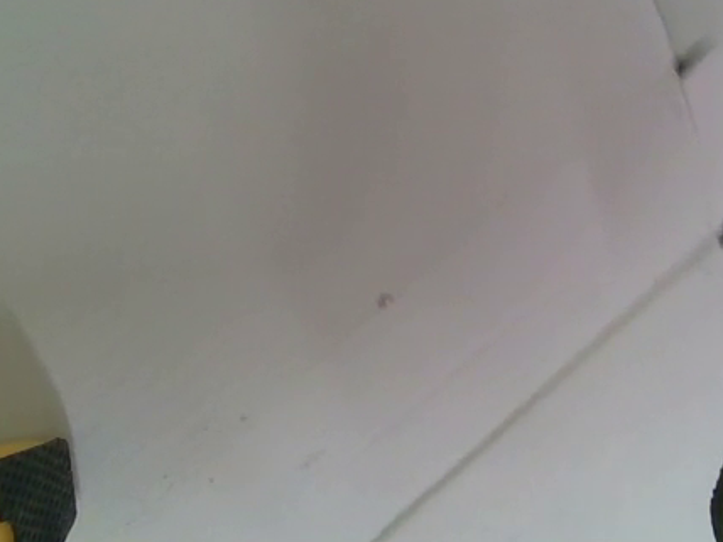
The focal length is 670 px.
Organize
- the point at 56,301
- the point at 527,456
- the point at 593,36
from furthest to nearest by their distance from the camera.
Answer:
the point at 527,456 > the point at 593,36 > the point at 56,301

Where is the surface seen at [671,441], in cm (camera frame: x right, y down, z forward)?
(7.5, 4.1, 16.0)

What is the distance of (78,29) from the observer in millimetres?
86

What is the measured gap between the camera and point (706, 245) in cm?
14.5

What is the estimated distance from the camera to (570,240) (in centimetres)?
12.9

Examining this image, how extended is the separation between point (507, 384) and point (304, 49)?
0.076 metres

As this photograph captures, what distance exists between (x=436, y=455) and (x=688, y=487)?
80mm

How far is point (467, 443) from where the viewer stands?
134 mm

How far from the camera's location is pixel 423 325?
0.122 m

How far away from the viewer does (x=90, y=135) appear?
0.298 ft

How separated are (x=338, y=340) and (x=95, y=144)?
0.050m

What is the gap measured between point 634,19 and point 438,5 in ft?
0.138

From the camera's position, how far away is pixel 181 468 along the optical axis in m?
0.111

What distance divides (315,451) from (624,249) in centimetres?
7.4

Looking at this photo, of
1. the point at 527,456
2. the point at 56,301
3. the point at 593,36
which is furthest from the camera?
the point at 527,456

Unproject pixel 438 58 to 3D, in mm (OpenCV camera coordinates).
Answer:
(13, -35, 107)

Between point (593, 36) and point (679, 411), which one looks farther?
point (679, 411)

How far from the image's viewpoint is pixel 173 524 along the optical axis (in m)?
0.114

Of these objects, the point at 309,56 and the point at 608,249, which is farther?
the point at 608,249

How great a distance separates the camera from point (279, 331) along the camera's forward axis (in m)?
0.111

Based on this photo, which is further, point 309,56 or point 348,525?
point 348,525

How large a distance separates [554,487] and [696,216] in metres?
0.067

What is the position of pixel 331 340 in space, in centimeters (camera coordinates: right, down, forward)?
(-0.5, 1.2, 11.5)
